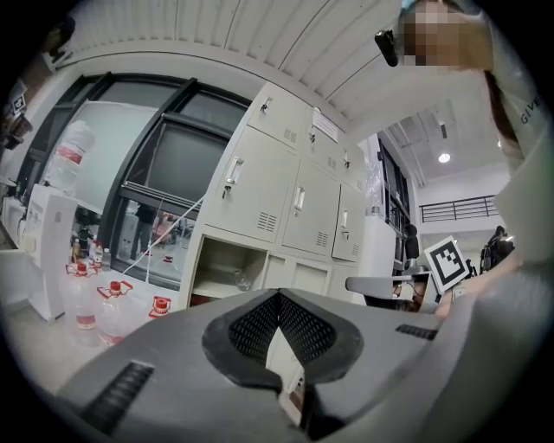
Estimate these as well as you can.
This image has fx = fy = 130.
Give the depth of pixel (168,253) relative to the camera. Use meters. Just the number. 0.948
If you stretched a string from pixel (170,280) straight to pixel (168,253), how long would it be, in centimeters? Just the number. 24.5
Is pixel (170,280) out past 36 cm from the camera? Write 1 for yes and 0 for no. 1
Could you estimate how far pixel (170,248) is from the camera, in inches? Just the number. 37.8
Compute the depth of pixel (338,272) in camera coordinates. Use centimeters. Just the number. 64.6
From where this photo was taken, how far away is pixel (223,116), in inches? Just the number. 49.8
